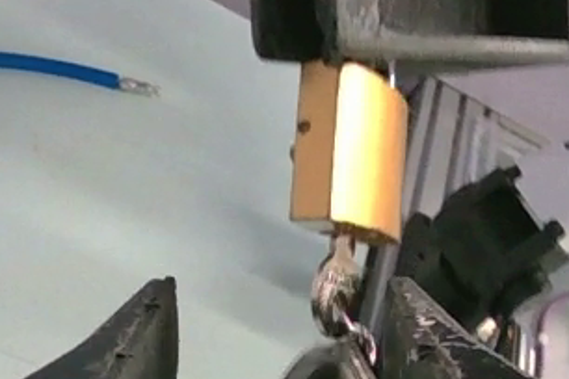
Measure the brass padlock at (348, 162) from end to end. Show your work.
True size ≈ 2.7 cm
Edges: (345, 232), (353, 63)
Size in the image = sqrt((353 - 345)^2 + (232 - 63)^2) = 169 px
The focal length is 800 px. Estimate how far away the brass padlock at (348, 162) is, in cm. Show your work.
Distance from the camera = focal length * true size / size in the image = 800 * 2.7 / 169 = 12.8 cm
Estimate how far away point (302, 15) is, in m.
0.125
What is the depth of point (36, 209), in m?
0.552
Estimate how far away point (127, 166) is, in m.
0.610
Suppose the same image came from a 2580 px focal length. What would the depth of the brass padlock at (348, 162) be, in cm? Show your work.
Distance from the camera = focal length * true size / size in the image = 2580 * 2.7 / 169 = 41.2 cm
